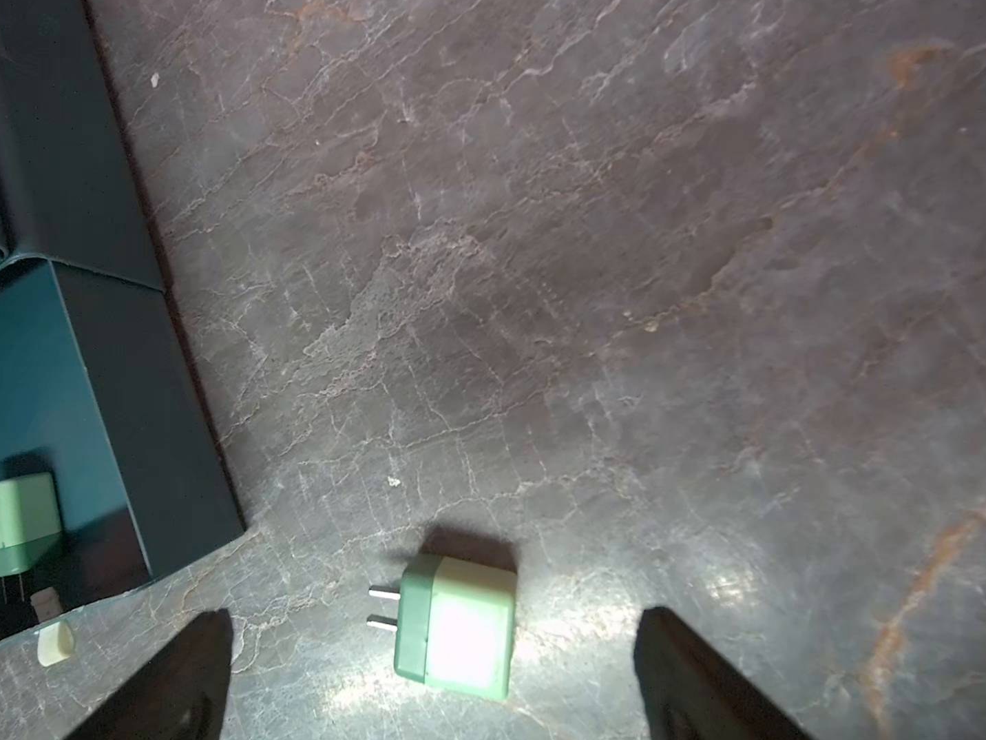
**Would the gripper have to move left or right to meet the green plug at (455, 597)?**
right

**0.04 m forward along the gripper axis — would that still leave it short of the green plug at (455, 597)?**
yes

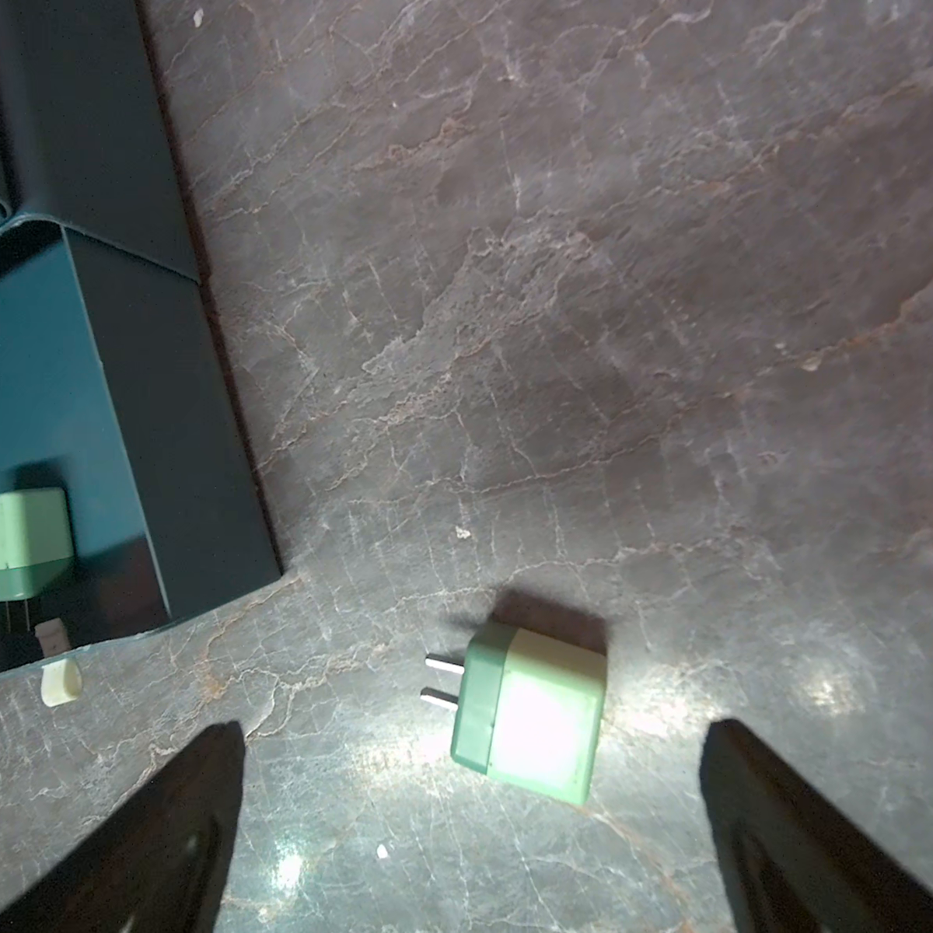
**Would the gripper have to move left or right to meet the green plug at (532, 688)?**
right

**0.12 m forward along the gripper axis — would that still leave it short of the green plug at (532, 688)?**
no

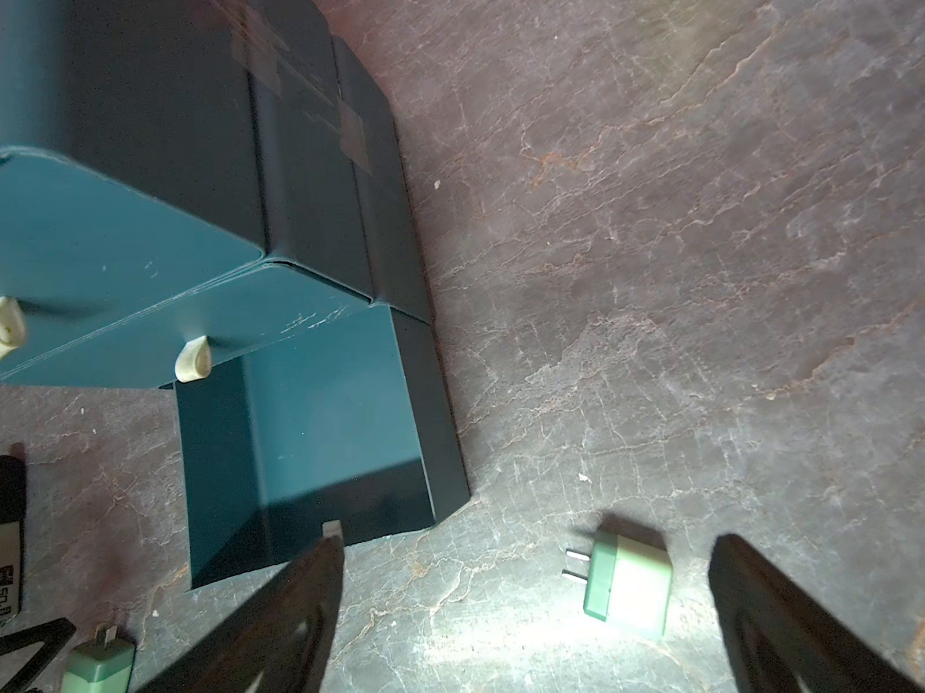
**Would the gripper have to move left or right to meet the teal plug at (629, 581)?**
right

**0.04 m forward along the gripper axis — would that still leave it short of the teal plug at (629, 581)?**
yes

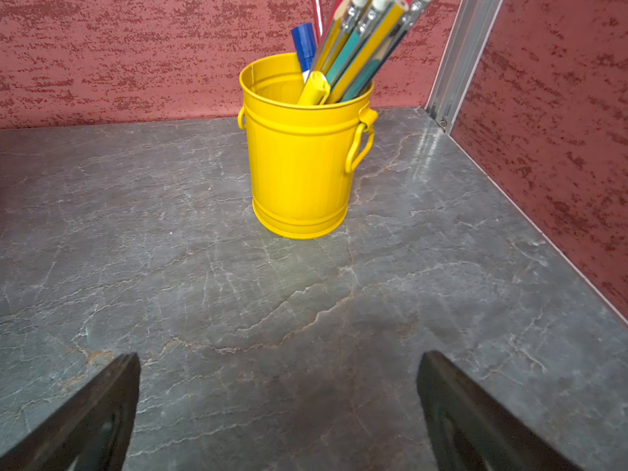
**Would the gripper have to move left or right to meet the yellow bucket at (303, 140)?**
right

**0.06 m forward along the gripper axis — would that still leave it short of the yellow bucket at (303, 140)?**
yes

